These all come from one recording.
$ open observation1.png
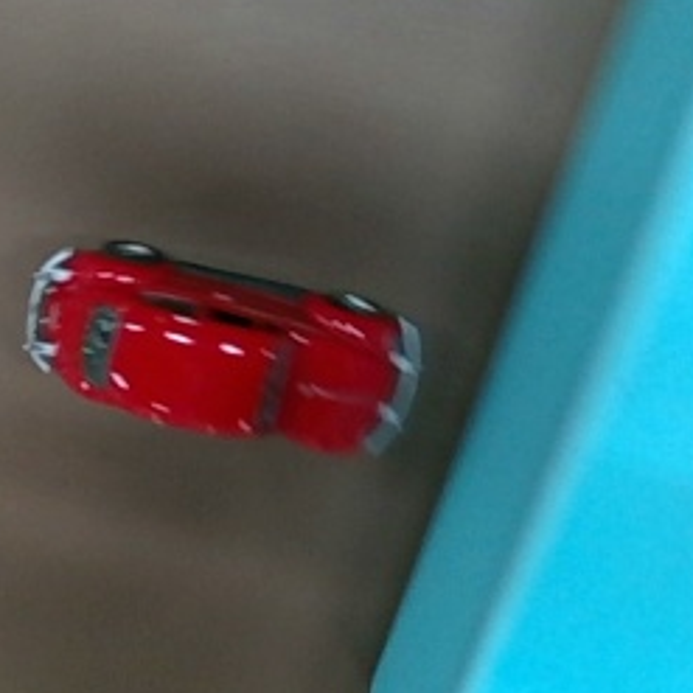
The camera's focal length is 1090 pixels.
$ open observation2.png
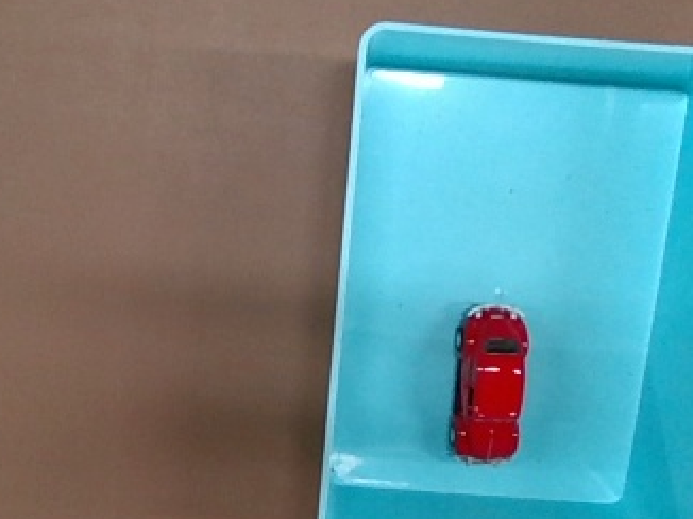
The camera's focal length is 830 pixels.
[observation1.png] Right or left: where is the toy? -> Left.
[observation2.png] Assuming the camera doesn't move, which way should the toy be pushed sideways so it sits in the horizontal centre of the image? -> Left.
